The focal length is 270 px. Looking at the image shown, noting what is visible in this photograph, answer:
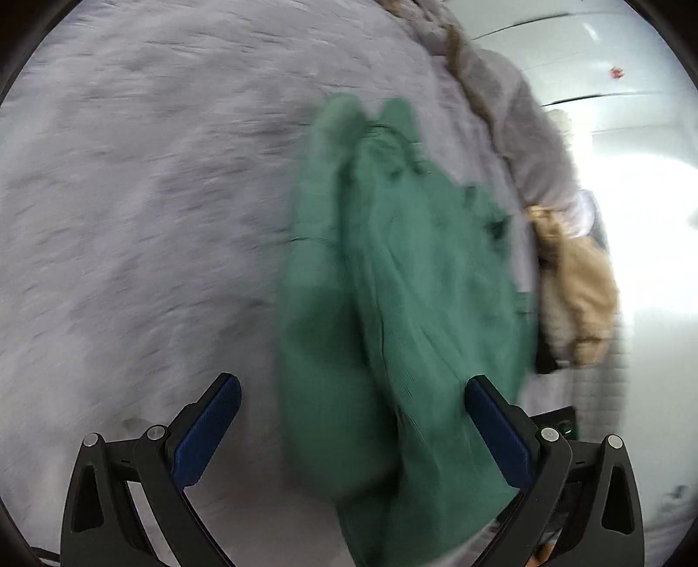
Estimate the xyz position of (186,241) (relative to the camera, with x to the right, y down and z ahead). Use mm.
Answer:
(-68, -23, 96)

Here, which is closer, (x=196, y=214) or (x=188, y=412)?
(x=188, y=412)

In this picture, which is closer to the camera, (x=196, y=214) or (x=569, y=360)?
(x=196, y=214)

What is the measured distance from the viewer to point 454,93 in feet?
1.13

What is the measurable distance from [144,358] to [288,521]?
0.397ft

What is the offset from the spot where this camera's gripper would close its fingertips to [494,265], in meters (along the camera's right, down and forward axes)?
(0.200, -0.077, 0.205)

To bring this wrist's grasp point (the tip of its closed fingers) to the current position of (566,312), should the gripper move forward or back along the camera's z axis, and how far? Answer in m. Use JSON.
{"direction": "forward", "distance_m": 0.451}

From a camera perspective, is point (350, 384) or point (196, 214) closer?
point (196, 214)

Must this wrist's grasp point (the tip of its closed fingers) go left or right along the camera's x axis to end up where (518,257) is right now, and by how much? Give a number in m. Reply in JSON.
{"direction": "right", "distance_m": 0.378}

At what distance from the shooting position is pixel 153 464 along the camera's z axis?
4.6 cm

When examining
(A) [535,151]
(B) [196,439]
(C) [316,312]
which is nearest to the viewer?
(B) [196,439]

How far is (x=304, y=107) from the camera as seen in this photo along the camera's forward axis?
13.7cm

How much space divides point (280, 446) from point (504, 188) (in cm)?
61.2

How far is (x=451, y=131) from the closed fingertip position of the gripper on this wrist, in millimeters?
341

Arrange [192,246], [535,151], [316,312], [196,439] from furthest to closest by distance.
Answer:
1. [535,151]
2. [316,312]
3. [192,246]
4. [196,439]

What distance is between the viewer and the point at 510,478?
0.199ft

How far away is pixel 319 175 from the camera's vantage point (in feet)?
0.41

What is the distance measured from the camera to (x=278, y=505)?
0.11 meters

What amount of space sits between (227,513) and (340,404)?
0.284ft

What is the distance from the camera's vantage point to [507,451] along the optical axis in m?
0.07

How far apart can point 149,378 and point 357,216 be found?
12.0cm

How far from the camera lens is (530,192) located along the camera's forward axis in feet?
2.07

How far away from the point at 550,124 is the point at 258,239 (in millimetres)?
926

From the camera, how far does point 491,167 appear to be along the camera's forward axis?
1.333 ft

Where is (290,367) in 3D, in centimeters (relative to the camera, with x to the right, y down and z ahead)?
(-2.6, 3.1, 11.4)

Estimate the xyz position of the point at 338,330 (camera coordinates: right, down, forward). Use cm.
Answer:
(-0.5, 1.6, 12.4)

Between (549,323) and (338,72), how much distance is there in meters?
0.79
